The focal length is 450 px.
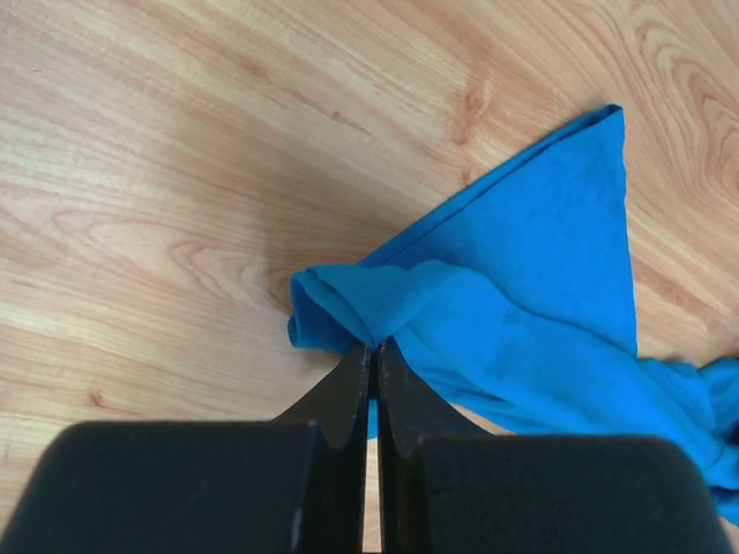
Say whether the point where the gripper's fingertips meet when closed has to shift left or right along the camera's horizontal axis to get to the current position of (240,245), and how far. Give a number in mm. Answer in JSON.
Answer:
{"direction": "left", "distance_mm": 61}

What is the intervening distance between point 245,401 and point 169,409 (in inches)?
1.44

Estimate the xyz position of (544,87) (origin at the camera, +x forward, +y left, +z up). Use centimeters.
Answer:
(23.3, -8.7, 10.1)

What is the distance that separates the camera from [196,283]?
0.20 metres

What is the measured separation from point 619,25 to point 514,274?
5.63 inches

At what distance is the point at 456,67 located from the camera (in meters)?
0.21

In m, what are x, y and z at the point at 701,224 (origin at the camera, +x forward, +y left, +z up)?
(0.326, -0.237, 0.041)

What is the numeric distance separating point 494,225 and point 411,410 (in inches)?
7.32

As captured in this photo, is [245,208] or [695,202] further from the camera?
[695,202]

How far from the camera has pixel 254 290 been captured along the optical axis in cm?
21.4

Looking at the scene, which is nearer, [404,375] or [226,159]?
[404,375]

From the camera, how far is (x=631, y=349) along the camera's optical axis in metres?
0.34

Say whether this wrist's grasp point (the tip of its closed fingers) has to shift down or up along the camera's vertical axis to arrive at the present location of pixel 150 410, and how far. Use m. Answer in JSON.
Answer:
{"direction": "down", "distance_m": 0.043}

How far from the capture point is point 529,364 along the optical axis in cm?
29.0

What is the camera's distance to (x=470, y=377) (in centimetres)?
25.6

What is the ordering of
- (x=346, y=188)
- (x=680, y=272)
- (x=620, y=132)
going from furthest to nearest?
(x=680, y=272) → (x=620, y=132) → (x=346, y=188)

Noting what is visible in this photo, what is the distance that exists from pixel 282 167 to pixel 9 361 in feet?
0.46

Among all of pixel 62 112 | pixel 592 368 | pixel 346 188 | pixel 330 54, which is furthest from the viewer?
pixel 592 368

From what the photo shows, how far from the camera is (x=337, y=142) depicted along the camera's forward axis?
0.20 m

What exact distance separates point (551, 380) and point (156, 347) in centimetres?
24.1

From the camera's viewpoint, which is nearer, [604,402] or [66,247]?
[66,247]

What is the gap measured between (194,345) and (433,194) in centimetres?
13.9

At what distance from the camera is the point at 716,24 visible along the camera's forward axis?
261mm

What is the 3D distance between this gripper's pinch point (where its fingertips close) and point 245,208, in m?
0.09

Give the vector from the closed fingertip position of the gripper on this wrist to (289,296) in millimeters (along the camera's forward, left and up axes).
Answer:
(73, 42, 13)

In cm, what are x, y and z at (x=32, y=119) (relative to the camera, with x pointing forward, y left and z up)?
(15.8, 12.2, 5.7)

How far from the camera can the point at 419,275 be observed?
196 mm
